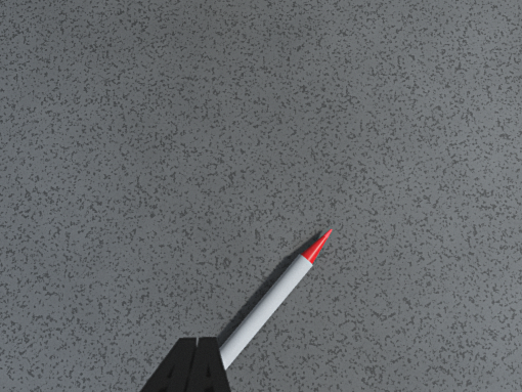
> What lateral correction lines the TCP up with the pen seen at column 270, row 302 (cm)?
2.3cm right.
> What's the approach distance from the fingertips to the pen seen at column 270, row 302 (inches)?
4.1in.
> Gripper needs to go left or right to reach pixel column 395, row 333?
Right.
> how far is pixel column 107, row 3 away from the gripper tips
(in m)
0.221m.
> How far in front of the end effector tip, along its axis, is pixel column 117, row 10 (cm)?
17.5cm.
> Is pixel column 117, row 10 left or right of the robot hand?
Left.
